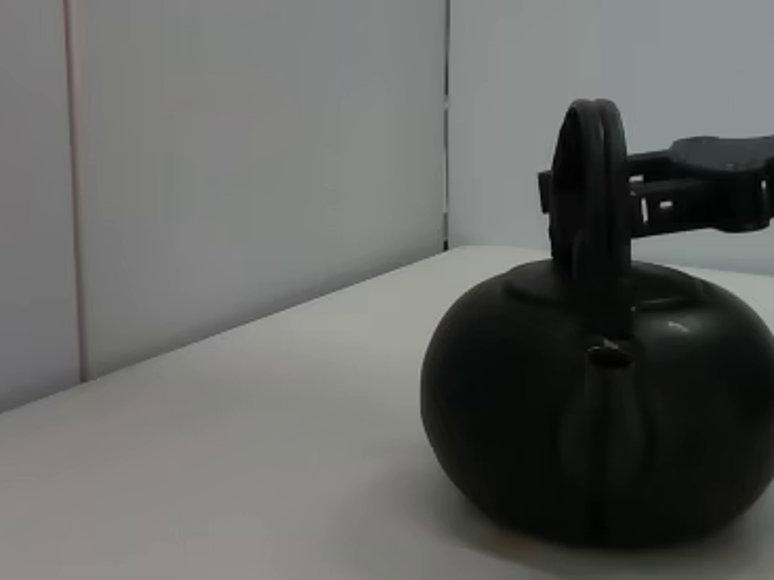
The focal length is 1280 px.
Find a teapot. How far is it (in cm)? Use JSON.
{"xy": [608, 402], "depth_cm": 42.2}
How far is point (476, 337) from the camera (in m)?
0.467
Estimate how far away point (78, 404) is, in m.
0.642
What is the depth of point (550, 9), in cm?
95.1
